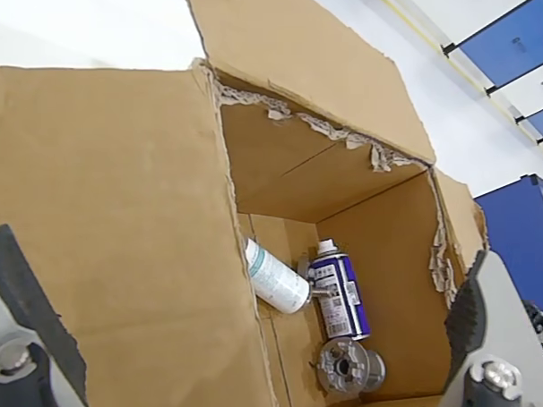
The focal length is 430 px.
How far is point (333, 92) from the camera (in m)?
0.32
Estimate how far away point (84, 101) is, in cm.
18.3
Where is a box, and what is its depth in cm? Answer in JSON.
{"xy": [131, 187], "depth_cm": 17.8}
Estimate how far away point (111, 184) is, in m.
0.17
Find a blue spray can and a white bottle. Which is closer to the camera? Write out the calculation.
Blue spray can: at (331, 272), depth: about 46.6 cm
White bottle: at (279, 285), depth: about 39.4 cm
Compare the depths: 39.4 < 46.6
Answer: white bottle
